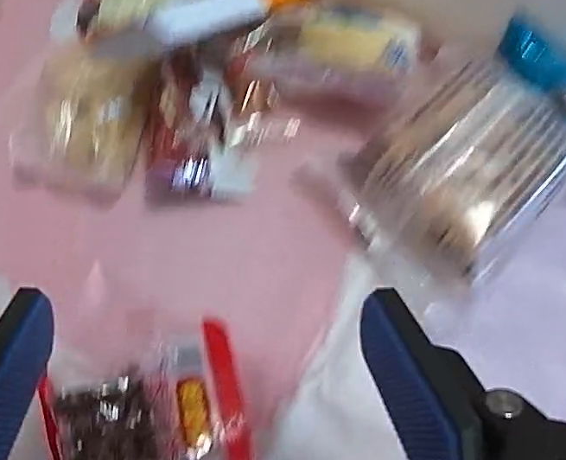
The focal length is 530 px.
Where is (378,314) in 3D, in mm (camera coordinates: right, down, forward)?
(20, 17, 107)

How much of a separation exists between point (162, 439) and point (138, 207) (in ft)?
0.375

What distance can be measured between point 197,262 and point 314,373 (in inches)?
2.91

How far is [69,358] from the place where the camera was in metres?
0.225

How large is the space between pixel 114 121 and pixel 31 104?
0.270 feet

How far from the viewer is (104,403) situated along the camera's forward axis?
0.201 m

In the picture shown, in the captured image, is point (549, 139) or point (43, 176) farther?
point (43, 176)

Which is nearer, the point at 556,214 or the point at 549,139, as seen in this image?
the point at 549,139

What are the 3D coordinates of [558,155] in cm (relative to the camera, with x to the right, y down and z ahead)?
(12.3, -2.8, 21.0)

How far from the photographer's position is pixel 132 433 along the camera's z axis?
19.8 centimetres

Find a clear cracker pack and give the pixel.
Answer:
[462,165]

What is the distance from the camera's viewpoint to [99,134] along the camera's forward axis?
245mm

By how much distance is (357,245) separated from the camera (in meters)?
0.243

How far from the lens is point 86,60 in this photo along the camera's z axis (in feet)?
0.840

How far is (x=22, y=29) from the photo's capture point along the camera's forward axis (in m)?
0.314

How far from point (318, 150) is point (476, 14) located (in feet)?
0.364

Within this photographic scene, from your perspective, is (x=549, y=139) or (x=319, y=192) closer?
(x=549, y=139)

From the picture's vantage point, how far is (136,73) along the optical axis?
25.1 centimetres
